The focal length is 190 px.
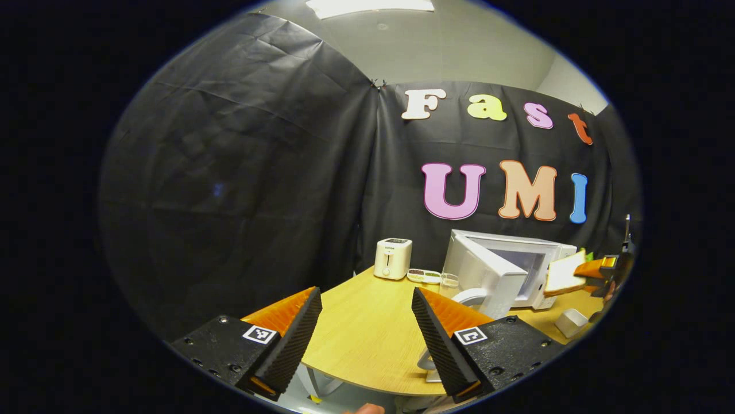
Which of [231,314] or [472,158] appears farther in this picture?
[472,158]

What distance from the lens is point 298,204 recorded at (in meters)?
0.61

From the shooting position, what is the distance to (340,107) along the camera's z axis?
2.463 ft

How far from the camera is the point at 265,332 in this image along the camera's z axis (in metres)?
0.06

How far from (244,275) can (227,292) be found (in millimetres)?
87

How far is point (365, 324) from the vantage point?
34.0 cm

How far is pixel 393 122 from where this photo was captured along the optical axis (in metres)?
1.00

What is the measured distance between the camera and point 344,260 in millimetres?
874

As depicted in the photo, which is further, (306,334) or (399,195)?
(399,195)

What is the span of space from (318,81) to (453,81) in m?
0.92

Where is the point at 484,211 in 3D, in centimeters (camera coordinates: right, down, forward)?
(53.3, 0.6, 71.7)

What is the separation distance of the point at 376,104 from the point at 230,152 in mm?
1037

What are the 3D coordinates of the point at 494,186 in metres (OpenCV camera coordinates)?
(0.582, -0.122, 0.693)

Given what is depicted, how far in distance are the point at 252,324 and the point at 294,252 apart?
57.8 cm

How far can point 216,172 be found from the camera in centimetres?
34.5

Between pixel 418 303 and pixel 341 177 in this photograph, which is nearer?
pixel 418 303

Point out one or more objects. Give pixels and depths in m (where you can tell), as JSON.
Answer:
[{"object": "white toaster", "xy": [392, 259], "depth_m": 0.654}, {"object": "desk", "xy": [368, 322], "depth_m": 0.348}, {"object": "microwave oven", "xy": [505, 267]}]

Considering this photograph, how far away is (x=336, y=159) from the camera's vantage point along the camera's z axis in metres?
0.76
